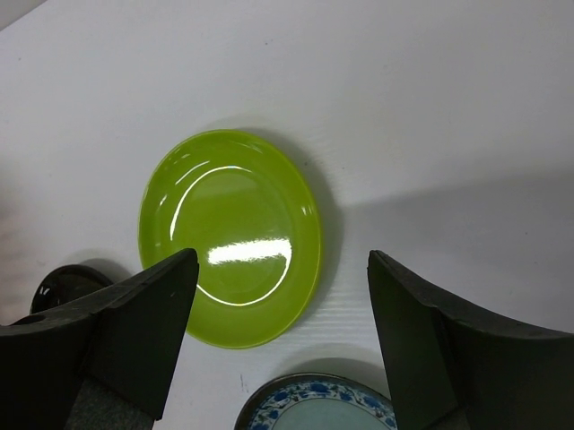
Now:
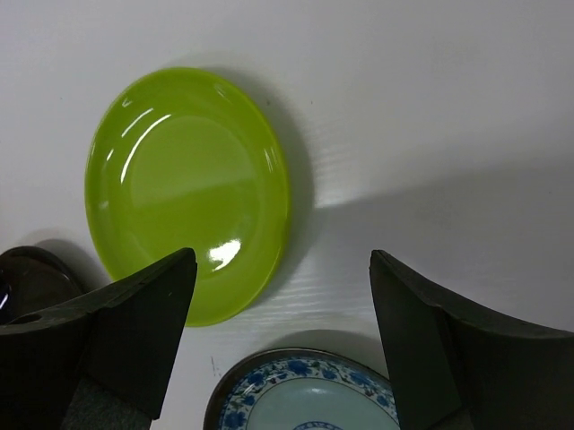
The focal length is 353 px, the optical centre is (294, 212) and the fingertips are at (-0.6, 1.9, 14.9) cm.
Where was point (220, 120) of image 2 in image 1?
[262, 176]
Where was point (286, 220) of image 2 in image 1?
[319, 263]
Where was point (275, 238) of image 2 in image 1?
[307, 280]
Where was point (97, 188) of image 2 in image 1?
[150, 228]
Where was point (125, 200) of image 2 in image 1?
[175, 240]
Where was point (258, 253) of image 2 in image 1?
[292, 290]
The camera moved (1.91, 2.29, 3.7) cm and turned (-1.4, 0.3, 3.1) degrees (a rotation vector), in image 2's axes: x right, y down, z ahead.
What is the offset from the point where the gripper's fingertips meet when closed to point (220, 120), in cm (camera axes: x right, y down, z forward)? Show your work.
In image 1: (262, 176)
Lens distortion: small
Corrected for the turn = (262, 176) rotated by (1.4, -0.3, -3.1) degrees = (258, 169)
Disparity in y = 169 - 120 = 49 px
Pixels from centre = 169 - 212 = -43 px
Depth = (focal length * move down - pixels from centre * move ahead) / disparity = (353 * 2.29 - (-43) * 3.7) / 49 = (808.37 - (-159.1)) / 49 = 967.47 / 49 = 19.7 cm
Right of the camera = (x - centre x) * depth / focal length = (220 - 294) * 19.7 / 353 = -4.1 cm
Down from the camera = (y - centre y) * depth / focal length = (120 - 212) * 19.7 / 353 = -5.1 cm
From the fingertips = (right, down, depth) - fingertips = (-4.1, -5.1, 19.7) - (-0.6, 1.9, 14.9) = (-3.5, -7.0, 4.8) cm
If I closed now, would that point be between the fingertips? no
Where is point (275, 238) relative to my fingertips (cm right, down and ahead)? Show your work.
In image 1: (307, 280)
Lens distortion: small
Corrected for the turn = (307, 280) rotated by (1.4, -0.3, -3.1) degrees = (309, 270)
Disparity in x = 309 - 275 = 34 px
Pixels from centre = 309 - 294 = 15 px
Depth = (focal length * move right - pixels from centre * move ahead) / disparity = (353 * 1.91 - 15 * 3.7) / 34 = (674.23 - 55.5) / 34 = 618.73 / 34 = 18.2 cm
Right of the camera = (x - centre x) * depth / focal length = (275 - 294) * 18.2 / 353 = -1.0 cm
Down from the camera = (y - centre y) * depth / focal length = (238 - 212) * 18.2 / 353 = 1.3 cm
From the fingertips = (right, down, depth) - fingertips = (-1.0, 1.3, 18.2) - (-0.6, 1.9, 14.9) = (-0.4, -0.6, 3.3) cm
If I closed now, would that point be between the fingertips? no
